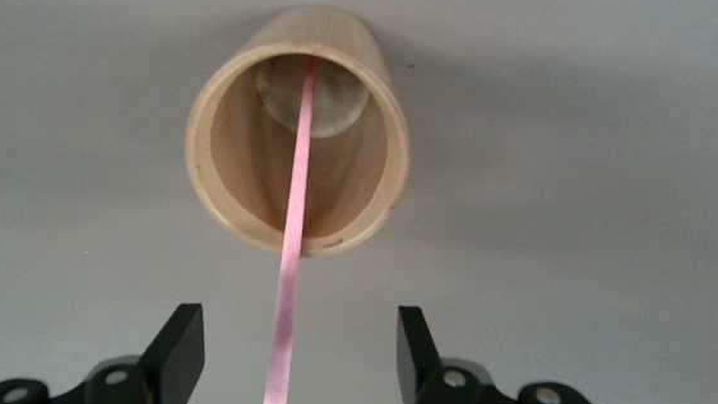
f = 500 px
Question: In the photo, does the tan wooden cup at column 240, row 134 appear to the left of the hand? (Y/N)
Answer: Y

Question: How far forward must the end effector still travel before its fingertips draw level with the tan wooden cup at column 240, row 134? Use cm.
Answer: 7.1

